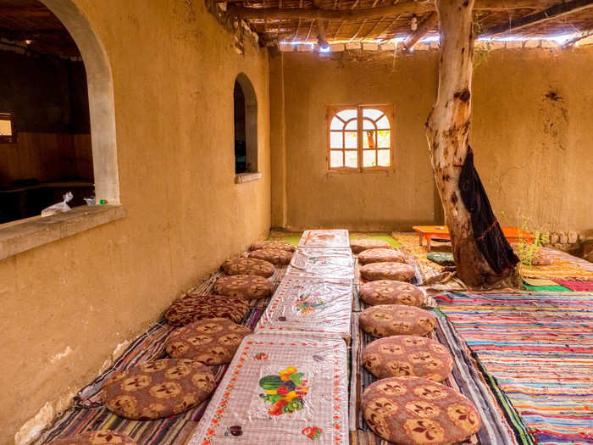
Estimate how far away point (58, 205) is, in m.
2.99
